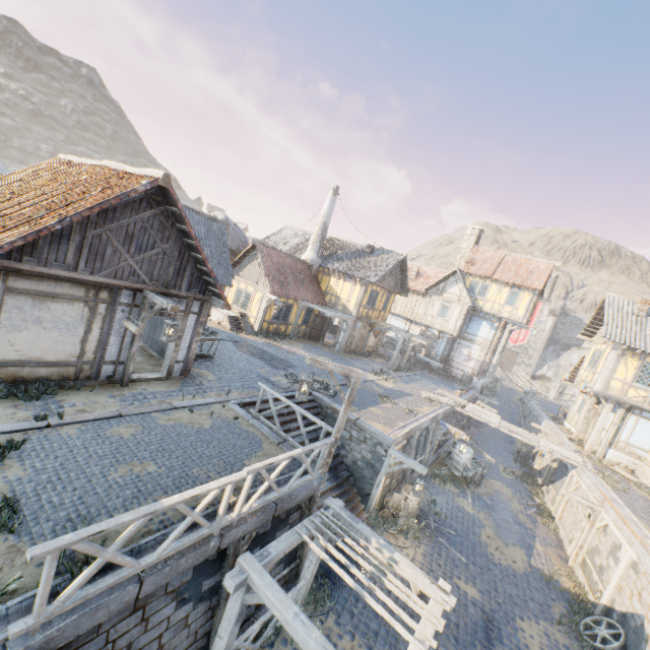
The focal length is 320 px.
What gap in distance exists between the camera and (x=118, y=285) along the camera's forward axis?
8.75 meters

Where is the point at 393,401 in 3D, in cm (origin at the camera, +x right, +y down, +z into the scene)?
(363, 406, 1722)

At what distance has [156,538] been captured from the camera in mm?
5262

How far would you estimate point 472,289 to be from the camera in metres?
30.5

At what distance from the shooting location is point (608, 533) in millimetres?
12883

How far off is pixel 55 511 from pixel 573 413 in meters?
32.8

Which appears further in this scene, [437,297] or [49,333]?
[437,297]

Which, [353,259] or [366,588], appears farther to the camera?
[353,259]

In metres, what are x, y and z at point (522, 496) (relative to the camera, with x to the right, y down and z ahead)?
(11.71, 10.14, 19.27)

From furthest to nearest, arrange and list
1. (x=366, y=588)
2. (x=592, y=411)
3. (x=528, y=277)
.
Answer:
(x=528, y=277), (x=592, y=411), (x=366, y=588)

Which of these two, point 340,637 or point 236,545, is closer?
point 236,545

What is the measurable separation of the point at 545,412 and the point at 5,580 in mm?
36328

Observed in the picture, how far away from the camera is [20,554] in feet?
14.6

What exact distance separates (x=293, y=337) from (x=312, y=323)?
2198mm

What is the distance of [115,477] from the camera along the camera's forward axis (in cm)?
627

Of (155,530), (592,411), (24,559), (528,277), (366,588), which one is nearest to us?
(24,559)

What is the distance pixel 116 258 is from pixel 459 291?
28.9 meters

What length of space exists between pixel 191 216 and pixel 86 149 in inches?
3221

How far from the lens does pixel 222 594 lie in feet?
20.8

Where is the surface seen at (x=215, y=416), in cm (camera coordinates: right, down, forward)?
(-326, 274, 970)

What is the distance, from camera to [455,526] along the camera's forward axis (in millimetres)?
14109

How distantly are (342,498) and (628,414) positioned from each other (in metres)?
18.7

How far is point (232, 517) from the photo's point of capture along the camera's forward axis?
19.8 ft
